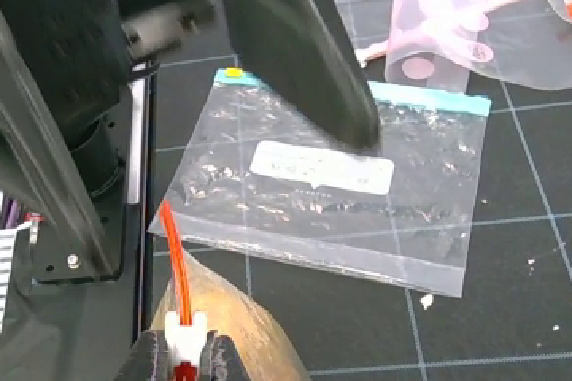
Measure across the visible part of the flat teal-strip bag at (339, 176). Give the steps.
Real span ≈ 22.7 cm
Endpoints: (185, 152), (476, 198)
Span in pixels = √((476 − 185)² + (198 − 152)²) = 295 px
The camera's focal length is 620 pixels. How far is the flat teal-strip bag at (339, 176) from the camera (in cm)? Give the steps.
Depth = focal length × real span ÷ span in pixels = 620 × 22.7 ÷ 295 = 47.7 cm
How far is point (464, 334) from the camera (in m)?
0.404
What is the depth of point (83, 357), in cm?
43.9
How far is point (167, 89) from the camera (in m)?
0.560
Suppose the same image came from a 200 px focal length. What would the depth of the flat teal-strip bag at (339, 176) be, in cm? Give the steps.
Depth = focal length × real span ÷ span in pixels = 200 × 22.7 ÷ 295 = 15.4 cm
